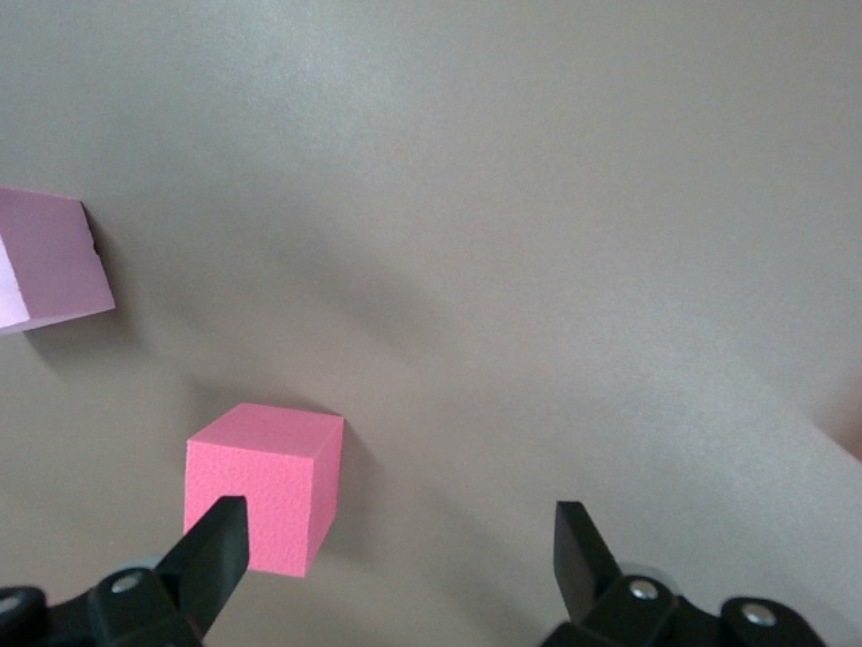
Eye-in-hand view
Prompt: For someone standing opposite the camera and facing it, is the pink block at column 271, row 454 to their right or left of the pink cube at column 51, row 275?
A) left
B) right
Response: A)

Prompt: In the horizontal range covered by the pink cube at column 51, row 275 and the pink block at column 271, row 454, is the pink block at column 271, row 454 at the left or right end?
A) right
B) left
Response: A)

